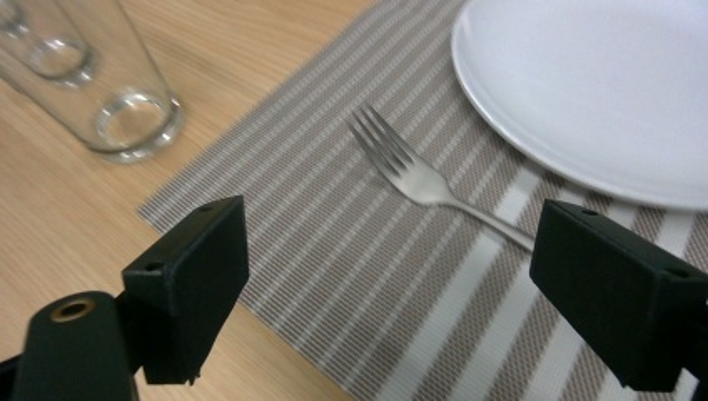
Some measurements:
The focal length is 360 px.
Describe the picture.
A black gripper is above a table setting with a fork and a white plate on a striped placemat, and clear glassware nearby.
Looking at this photo, what's the depth of the plate at pixel 586,86? Roughly is fine.
22 cm
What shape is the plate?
Round
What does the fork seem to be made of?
It seems to be made of metal.
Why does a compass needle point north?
It lines up with Earth's magnetic field.
How far does the camera sit from the striped placemat at pixel 334,276? Roughly is fine.
17 cm
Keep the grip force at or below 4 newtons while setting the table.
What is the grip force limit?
4 newtons
how far is the plate at pixel 586,86 from the point at 473,72 in real life
Roughly is fine.
7 cm
